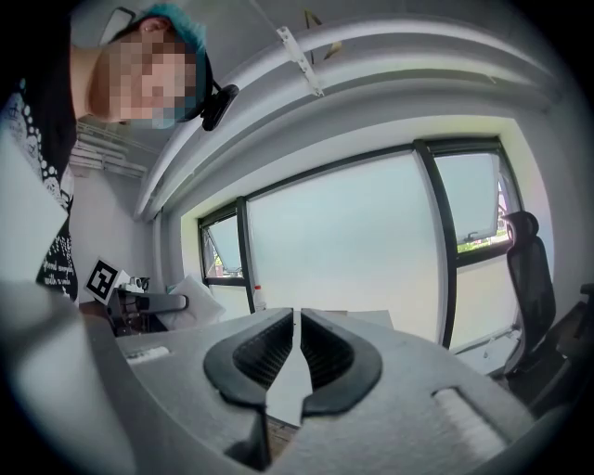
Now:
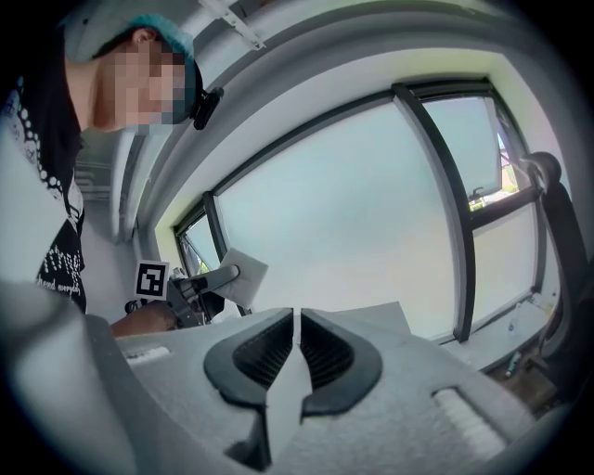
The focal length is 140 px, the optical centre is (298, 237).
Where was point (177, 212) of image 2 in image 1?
[207, 207]
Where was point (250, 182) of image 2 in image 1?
[281, 197]
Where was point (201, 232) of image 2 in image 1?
[225, 229]
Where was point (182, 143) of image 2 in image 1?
[231, 151]
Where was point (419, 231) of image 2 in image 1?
[413, 261]
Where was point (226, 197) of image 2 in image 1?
[257, 205]
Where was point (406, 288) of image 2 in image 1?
[396, 306]
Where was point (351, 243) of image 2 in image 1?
[357, 263]
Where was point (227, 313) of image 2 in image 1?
[234, 306]
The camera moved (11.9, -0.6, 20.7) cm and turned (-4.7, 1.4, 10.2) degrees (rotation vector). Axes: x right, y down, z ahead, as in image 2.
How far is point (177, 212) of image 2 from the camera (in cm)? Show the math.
Same point in image 1: (207, 207)
Lens distortion: too large to triangulate
Estimated depth ≈ 120.6 cm
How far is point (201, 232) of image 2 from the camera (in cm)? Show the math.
Same point in image 1: (225, 229)
Lens distortion: too large to triangulate
Estimated depth ≈ 136.5 cm
